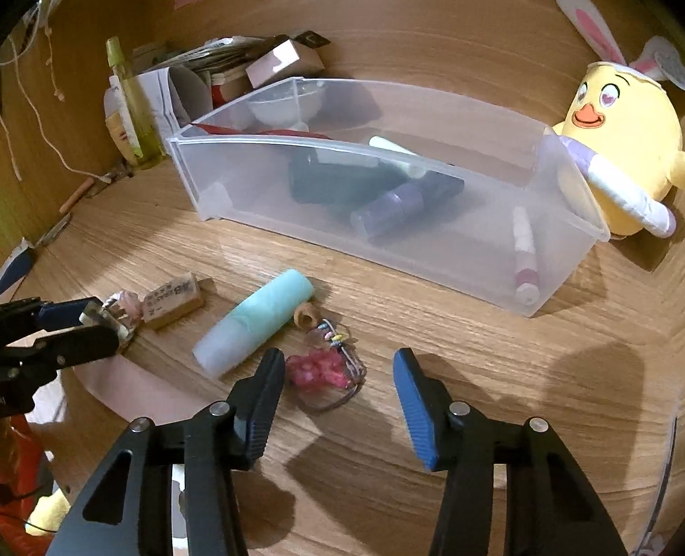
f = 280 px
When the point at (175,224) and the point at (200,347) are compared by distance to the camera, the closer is the point at (200,347).
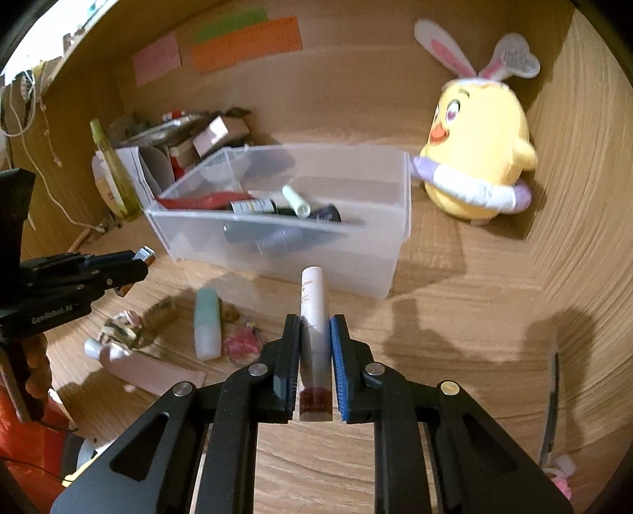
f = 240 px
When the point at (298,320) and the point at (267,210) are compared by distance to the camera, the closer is the point at (298,320).
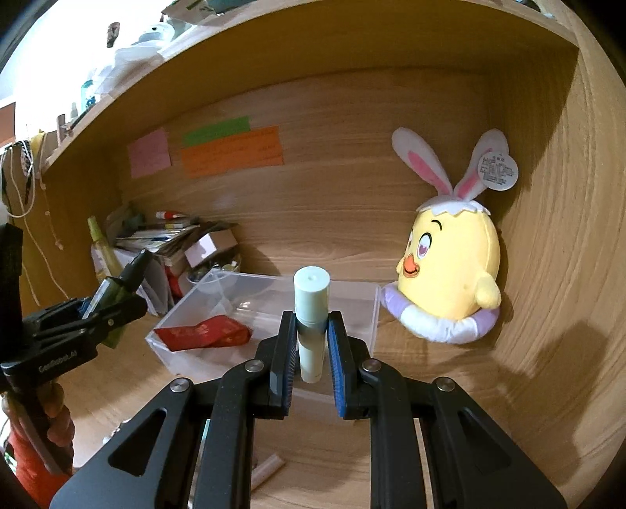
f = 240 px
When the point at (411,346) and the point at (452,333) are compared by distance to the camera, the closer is the point at (452,333).
